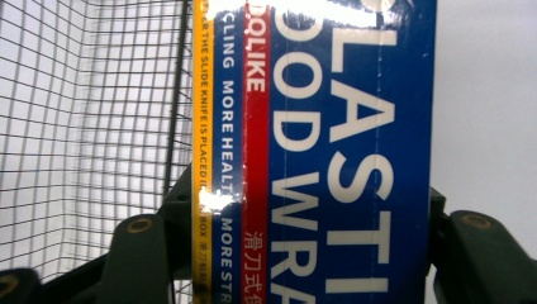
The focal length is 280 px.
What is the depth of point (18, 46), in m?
0.278
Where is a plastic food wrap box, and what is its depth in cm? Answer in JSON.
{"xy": [312, 67], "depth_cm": 5.3}
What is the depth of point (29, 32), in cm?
25.5
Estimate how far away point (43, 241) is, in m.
0.255
